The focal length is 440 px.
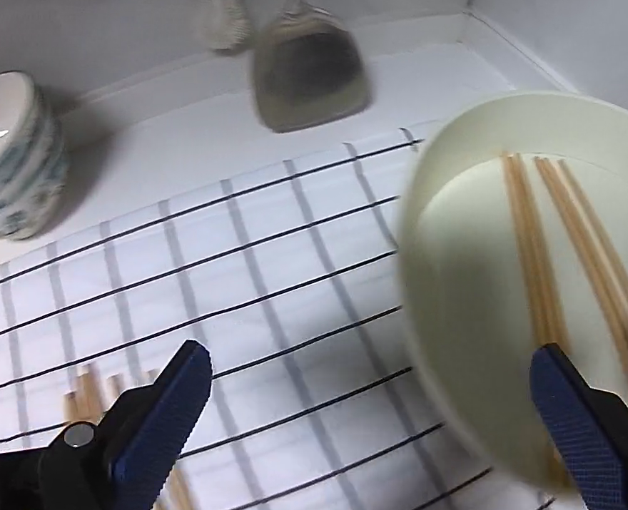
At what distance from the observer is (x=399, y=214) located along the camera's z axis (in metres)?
0.21

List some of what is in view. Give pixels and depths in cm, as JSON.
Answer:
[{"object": "metal spatula", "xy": [307, 65], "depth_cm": 31.0}, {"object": "checked cloth", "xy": [265, 293], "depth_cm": 28.0}]

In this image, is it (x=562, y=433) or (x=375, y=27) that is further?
(x=375, y=27)

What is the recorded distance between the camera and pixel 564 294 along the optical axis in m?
0.25

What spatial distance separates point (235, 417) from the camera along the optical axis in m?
0.24

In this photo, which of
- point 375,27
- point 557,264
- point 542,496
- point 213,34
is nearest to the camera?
point 542,496

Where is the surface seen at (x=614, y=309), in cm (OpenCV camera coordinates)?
(19.5, 4.0, 23.7)

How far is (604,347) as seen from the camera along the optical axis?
8.85 inches

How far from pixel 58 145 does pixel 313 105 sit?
20.7cm

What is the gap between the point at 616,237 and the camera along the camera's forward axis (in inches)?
10.47

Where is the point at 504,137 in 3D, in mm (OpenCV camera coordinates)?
(139, -86, 291)

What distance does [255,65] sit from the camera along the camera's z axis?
0.31 meters

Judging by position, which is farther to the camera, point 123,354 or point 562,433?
point 123,354

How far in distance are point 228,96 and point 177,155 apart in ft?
0.27

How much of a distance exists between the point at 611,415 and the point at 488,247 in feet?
0.68

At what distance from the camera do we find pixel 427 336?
23.6 cm

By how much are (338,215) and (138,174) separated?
17.4 centimetres

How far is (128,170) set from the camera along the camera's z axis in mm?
345
